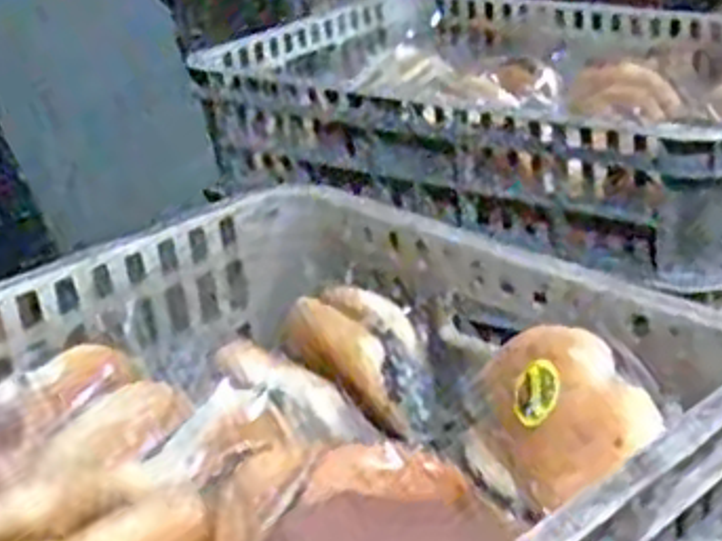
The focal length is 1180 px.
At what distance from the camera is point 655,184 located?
0.974 metres

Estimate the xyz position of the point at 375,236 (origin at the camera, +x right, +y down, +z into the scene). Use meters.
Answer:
(0.011, -0.023, 0.808)

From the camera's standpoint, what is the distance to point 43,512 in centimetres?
40.8

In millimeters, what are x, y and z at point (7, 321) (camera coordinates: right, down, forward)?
(-209, 30, 730)

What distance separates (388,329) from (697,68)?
2.520 ft

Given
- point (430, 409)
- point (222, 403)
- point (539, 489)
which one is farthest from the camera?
point (430, 409)

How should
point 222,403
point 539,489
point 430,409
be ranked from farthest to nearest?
point 430,409 > point 222,403 > point 539,489

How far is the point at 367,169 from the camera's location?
3.770 feet

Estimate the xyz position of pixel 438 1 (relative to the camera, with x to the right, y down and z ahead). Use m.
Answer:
(0.101, -0.349, 1.516)

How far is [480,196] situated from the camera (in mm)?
1073

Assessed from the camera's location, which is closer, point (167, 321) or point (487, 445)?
point (487, 445)

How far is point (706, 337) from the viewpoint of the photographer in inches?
24.51

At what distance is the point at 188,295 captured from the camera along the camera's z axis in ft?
2.676

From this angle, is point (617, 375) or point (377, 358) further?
point (377, 358)

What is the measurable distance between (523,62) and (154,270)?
2.503 ft

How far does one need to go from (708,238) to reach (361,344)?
367mm

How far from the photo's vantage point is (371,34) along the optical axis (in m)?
1.533

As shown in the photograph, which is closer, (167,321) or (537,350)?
(537,350)

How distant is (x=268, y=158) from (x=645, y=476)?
810 mm

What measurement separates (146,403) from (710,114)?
0.688 m

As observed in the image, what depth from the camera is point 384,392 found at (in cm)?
75.3

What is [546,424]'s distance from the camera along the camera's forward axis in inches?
23.89

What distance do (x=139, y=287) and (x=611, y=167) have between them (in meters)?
0.422
